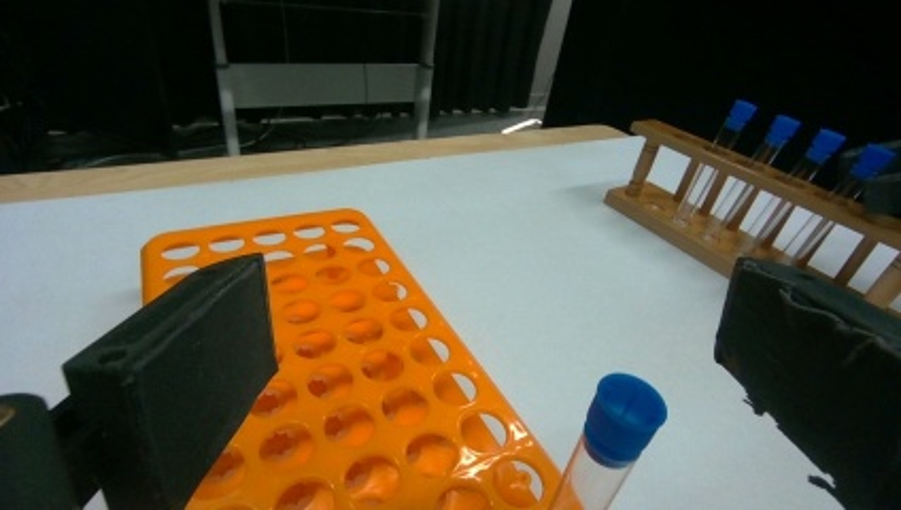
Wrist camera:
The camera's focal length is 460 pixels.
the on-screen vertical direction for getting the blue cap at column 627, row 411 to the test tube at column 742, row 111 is up
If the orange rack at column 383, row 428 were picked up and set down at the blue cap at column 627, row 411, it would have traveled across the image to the right.
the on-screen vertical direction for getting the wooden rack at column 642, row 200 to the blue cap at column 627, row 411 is down
